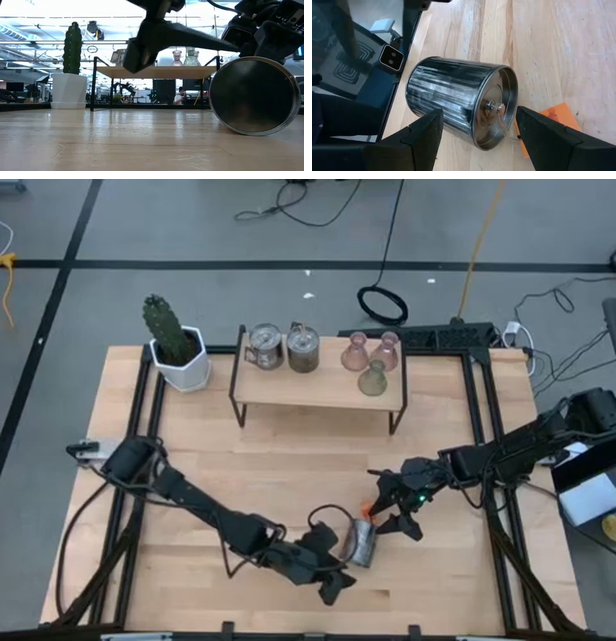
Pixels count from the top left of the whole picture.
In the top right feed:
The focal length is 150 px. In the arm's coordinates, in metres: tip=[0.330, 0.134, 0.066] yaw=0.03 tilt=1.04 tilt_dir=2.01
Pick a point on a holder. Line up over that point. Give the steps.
Holder: at (459, 107)
Where the gripper would land: (479, 112)
Gap right in the image: about -0.014 m
Gap up in the image: about 0.006 m
Image right, in the arm's axes = (cos(yaw), sin(yaw)) = (cos(0.03), sin(0.03)) = (1.000, 0.030)
Image up, in the arm's axes = (-sin(yaw), cos(yaw)) = (-0.030, 1.000)
Move = gap right * image right + gap up * image up = -0.014 * (1.000, 0.030) + 0.006 * (-0.030, 1.000) = (-0.014, 0.006) m
Target = tip + move = (0.330, 0.134) + (-0.014, 0.006) = (0.316, 0.140) m
Length of the move = sqrt((-0.014)^2 + 0.006^2) = 0.015 m
Lined up before moving (within 0.02 m)? 0.015 < 0.02, so yes
